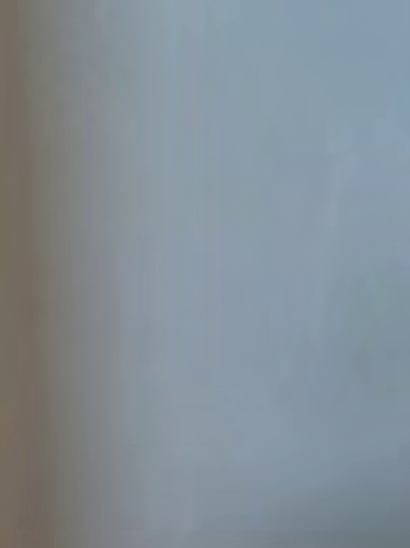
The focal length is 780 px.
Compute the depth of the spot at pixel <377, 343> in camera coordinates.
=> Close to 21.8 cm.
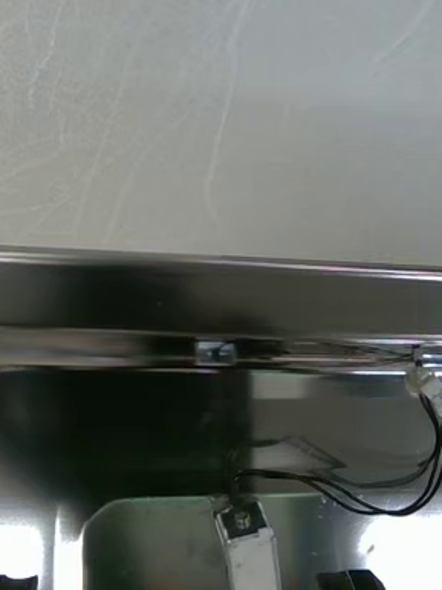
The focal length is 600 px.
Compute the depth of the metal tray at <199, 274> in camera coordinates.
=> Close to 9.0 cm.
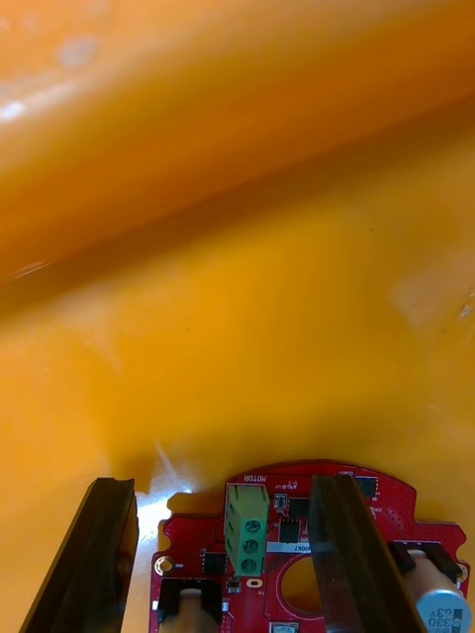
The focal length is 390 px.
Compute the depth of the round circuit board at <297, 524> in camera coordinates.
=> Close to 10.7 cm.
